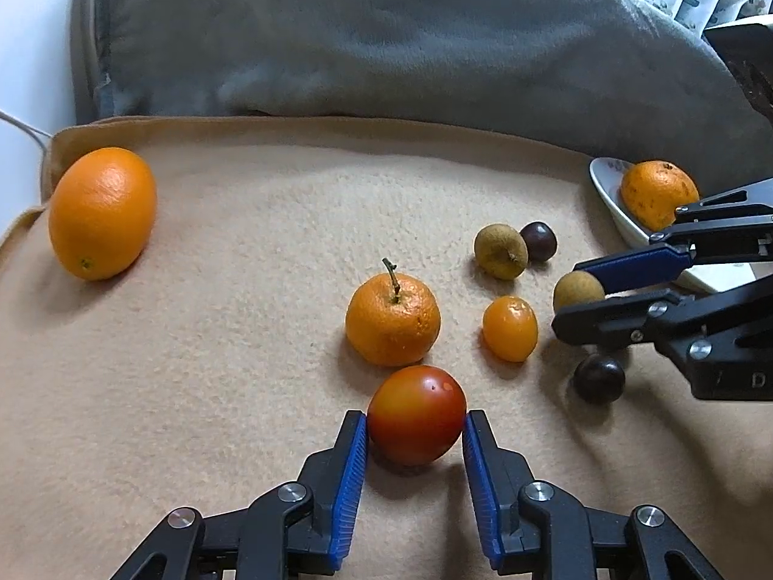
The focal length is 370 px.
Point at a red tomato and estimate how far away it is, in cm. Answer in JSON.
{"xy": [416, 414], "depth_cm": 10.9}
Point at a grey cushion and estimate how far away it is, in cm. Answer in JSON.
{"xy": [363, 29], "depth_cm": 19.1}
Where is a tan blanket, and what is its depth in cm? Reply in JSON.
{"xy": [211, 378], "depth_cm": 12.8}
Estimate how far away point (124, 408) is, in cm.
11.0
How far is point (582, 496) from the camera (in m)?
0.12
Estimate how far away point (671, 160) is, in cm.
30.1
